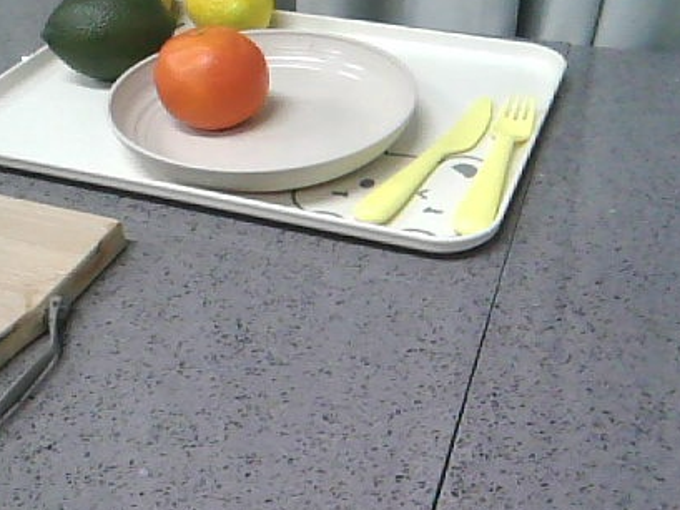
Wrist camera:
Q: Please give distance of the tray at (40, 95) from the orange at (210, 75). (in centimeters)
A: Around 16.2 cm
Q: The orange — how wide is it in reality? (in centimeters)
A: Around 7.1 cm
